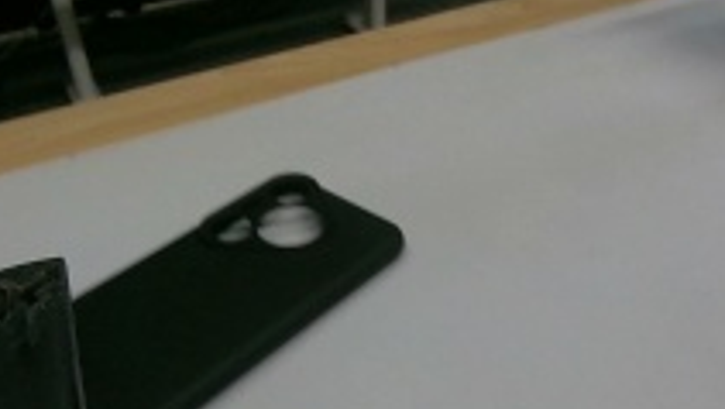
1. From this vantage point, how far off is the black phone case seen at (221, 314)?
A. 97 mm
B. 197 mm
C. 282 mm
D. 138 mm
C
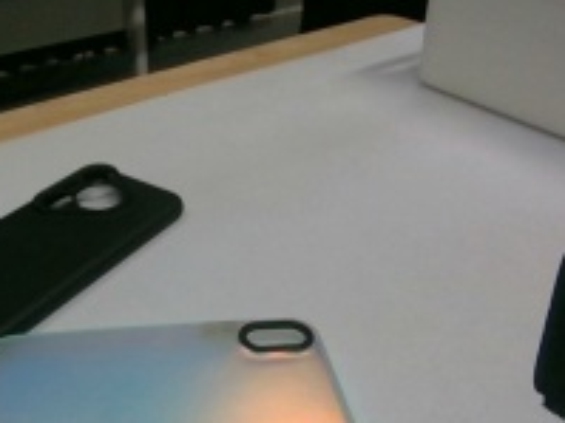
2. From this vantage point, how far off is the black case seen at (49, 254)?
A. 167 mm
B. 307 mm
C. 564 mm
B
